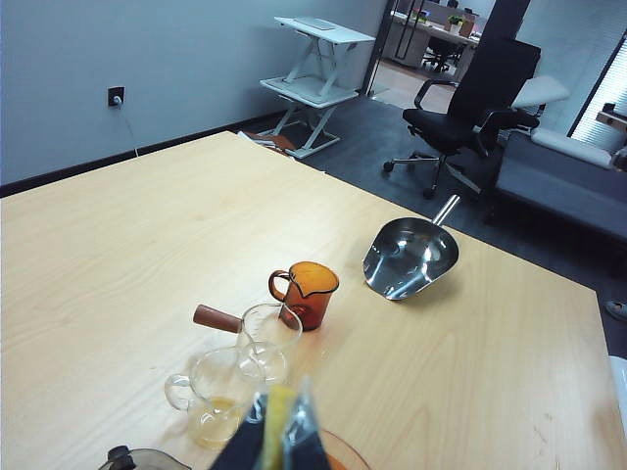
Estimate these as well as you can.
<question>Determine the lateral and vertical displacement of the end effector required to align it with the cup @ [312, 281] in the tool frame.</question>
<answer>0.5 centimetres to the left and 20.7 centimetres down</answer>
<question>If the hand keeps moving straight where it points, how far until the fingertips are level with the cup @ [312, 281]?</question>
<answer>34.7 centimetres</answer>
